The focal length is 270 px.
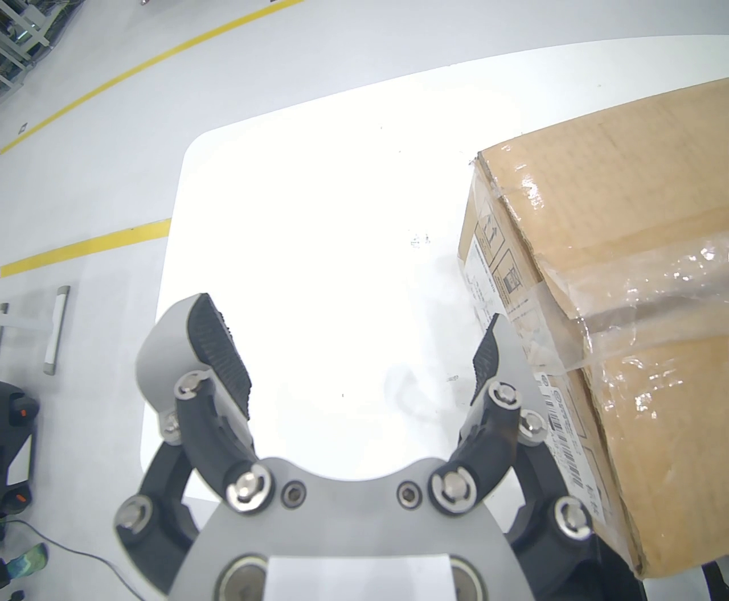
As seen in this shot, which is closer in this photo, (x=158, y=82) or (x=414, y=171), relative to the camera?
(x=414, y=171)

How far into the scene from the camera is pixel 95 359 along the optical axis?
124.1 centimetres

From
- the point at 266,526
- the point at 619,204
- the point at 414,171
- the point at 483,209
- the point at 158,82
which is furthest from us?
the point at 158,82

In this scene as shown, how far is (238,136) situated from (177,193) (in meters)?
0.15

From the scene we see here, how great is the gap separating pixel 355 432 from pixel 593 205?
0.954ft

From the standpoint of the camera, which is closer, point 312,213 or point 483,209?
point 483,209

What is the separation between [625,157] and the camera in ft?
0.47

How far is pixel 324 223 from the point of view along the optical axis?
37.8 cm

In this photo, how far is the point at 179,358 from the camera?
0.08 m

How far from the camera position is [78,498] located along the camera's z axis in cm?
109.7

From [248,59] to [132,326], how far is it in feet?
5.23

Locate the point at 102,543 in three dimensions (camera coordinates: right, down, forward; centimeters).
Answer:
(-107.8, 102.5, 102.0)

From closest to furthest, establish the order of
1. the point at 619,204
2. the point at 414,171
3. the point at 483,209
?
the point at 619,204, the point at 483,209, the point at 414,171

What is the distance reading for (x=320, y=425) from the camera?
1.044ft

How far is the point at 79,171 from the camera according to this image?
164.9 cm

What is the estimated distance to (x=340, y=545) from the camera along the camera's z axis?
51 millimetres

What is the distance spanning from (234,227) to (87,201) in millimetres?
1891

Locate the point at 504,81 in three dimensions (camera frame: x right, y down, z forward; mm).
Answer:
(207, -308, 355)

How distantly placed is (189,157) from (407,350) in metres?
0.51

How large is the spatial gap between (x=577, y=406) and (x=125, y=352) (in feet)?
5.24

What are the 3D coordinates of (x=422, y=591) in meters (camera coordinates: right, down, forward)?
(0.012, 0.051, 0.045)

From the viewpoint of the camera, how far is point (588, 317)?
134 millimetres

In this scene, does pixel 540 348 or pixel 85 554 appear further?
pixel 85 554
